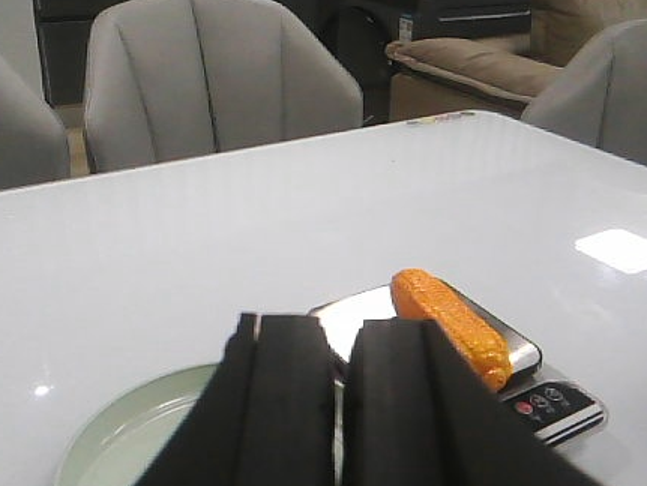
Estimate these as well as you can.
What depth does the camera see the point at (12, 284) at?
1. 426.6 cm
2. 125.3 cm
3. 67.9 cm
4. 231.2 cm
3
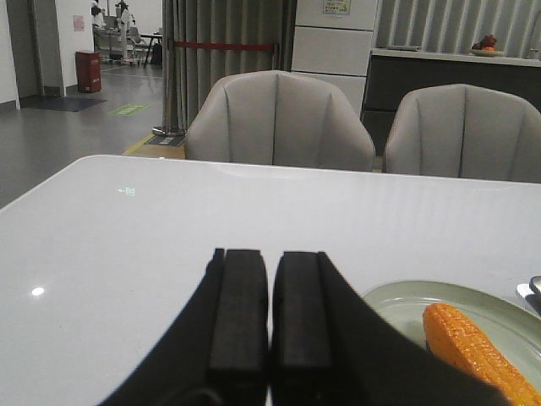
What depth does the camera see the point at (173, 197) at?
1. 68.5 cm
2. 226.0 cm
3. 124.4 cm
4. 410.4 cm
1
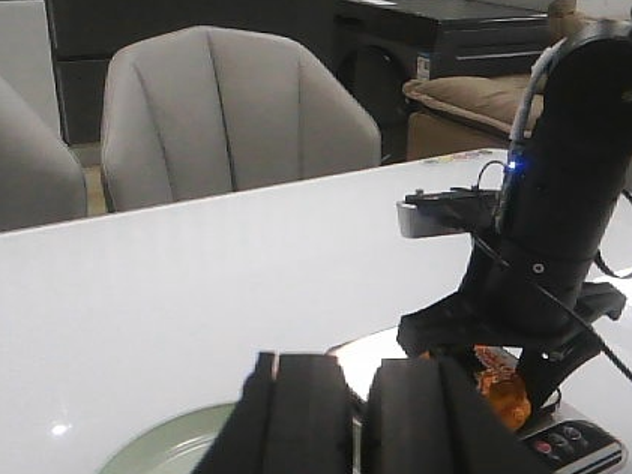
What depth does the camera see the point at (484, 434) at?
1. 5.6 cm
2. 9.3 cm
2
